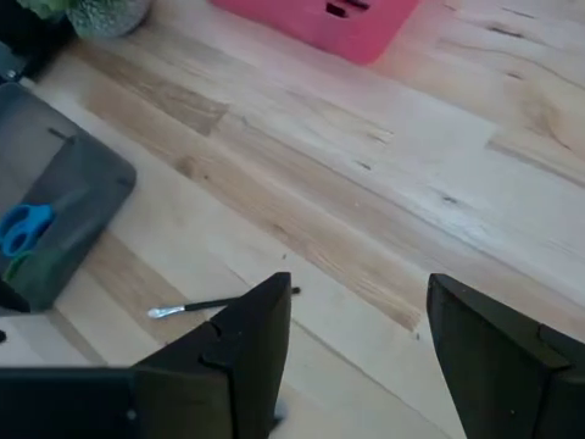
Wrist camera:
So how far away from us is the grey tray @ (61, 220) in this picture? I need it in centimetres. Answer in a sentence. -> I'd estimate 40.2 centimeters.
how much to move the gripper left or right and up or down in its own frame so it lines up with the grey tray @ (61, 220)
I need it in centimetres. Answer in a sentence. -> It's 27.9 centimeters left and 8.3 centimeters down.
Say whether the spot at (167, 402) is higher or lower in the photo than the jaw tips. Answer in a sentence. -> In the photo, the spot at (167, 402) appears lower than the jaw tips.
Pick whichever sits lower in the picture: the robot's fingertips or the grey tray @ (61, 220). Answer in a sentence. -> The robot's fingertips are lower in the picture.
